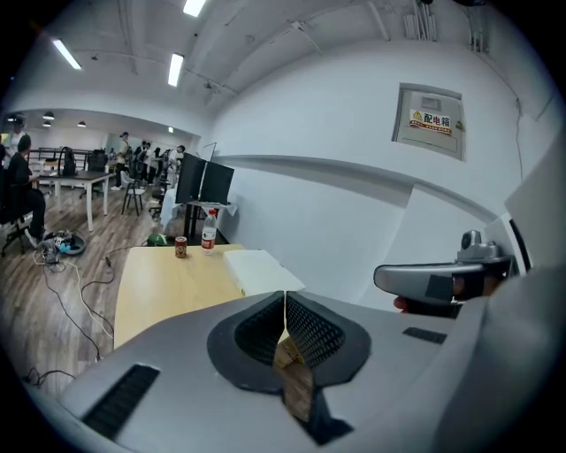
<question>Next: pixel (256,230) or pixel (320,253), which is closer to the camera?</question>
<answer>pixel (320,253)</answer>
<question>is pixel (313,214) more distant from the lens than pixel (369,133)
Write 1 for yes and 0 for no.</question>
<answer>1</answer>
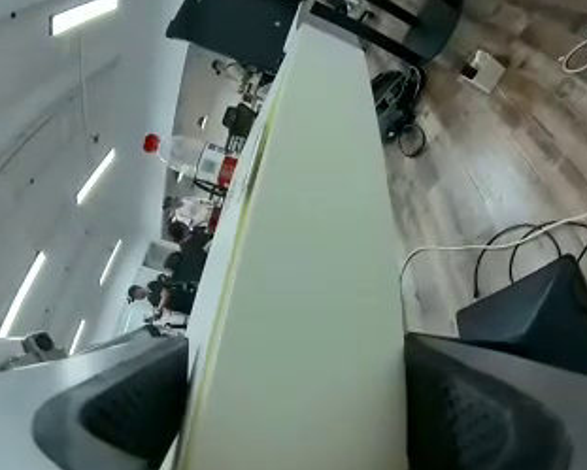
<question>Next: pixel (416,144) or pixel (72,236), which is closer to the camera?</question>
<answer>pixel (416,144)</answer>
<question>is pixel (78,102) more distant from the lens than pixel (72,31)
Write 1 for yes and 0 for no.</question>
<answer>1</answer>
